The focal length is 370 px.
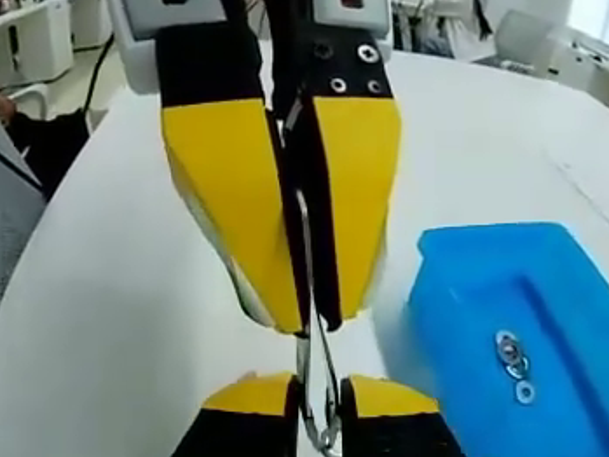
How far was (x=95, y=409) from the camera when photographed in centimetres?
15.1

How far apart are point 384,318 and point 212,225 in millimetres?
171

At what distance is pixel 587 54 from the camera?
220.3 centimetres

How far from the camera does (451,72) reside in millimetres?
675

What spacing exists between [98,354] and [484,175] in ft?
1.245

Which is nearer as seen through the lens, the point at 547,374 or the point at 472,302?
the point at 547,374

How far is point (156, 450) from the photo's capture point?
5.61 inches

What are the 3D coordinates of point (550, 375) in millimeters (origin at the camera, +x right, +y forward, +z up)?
(152, 181, -95)

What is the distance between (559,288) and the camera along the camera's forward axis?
21.0 cm

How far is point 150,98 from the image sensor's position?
0.436 metres

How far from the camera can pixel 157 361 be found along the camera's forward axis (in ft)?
0.588

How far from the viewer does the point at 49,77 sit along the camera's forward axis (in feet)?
8.360

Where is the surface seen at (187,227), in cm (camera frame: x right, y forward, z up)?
(-8.5, 26.0, 0.0)

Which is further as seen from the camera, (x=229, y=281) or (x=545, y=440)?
(x=229, y=281)

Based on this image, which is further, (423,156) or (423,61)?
(423,61)

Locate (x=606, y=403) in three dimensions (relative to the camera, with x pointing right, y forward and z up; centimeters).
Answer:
(18.6, 15.4, -11.5)

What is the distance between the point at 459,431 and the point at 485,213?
0.686 ft

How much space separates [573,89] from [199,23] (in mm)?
1173

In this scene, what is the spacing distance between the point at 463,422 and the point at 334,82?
16.8 centimetres

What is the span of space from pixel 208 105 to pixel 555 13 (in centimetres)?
492.1

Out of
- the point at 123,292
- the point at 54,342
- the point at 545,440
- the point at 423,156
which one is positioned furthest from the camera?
the point at 423,156

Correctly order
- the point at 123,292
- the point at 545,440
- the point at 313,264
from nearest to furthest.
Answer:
the point at 313,264 < the point at 545,440 < the point at 123,292

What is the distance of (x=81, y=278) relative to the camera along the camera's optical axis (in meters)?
0.213
